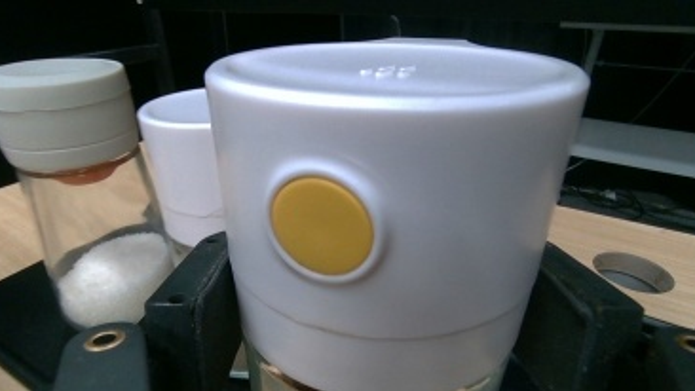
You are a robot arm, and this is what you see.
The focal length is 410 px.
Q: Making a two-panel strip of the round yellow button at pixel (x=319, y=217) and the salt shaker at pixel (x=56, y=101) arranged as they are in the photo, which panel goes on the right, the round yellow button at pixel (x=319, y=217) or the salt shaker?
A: the round yellow button
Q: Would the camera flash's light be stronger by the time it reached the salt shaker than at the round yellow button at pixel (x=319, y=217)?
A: no
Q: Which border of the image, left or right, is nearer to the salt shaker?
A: left
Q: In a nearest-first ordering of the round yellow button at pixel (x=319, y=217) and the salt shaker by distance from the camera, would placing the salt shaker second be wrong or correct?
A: correct
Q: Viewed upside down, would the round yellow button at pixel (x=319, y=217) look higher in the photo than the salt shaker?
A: yes
